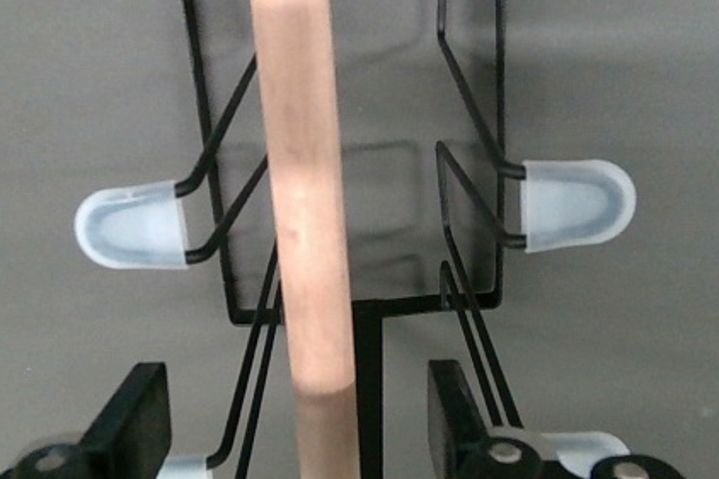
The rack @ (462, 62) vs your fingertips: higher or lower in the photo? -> In the photo, the rack @ (462, 62) appears higher than the fingertips.
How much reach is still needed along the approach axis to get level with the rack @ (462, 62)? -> The rack @ (462, 62) is 0.136 metres ahead.
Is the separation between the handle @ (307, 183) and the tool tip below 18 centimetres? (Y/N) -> Y
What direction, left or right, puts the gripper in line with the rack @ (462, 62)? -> My answer: right.
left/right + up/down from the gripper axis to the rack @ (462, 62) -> Move the gripper 0.064 metres to the right and 0.099 metres up.
